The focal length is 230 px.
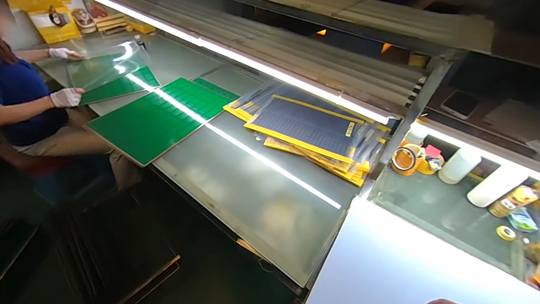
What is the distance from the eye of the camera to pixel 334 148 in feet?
3.207

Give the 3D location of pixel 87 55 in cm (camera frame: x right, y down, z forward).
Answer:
(-128.1, -67.8, 159.4)

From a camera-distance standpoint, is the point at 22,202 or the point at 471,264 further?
the point at 22,202

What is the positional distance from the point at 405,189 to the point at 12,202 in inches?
77.15

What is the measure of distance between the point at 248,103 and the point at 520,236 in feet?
3.842

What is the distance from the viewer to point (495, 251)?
74.2 cm

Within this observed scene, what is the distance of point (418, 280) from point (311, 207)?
554 mm

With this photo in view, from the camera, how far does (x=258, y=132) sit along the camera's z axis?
1.007m

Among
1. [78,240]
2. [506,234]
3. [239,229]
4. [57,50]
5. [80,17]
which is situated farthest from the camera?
[80,17]

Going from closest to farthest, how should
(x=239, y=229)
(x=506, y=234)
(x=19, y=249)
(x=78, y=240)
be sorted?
(x=239, y=229) → (x=506, y=234) → (x=78, y=240) → (x=19, y=249)

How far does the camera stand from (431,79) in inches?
24.06

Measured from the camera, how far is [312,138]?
1.007 m

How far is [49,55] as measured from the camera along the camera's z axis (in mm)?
1266

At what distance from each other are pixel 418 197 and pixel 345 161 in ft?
1.471

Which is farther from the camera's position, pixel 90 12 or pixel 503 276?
pixel 90 12

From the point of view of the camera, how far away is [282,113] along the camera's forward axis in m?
1.117

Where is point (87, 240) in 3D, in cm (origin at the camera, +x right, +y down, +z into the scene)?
(-77.5, 37.7, 96.6)

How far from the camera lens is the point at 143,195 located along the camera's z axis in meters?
1.341

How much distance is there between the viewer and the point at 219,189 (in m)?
0.852

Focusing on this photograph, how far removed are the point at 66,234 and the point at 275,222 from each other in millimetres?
882

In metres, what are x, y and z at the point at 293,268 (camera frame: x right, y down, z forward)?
(0.067, 0.336, 0.654)

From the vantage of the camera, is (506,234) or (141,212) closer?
(506,234)

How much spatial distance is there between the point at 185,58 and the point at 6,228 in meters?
1.423
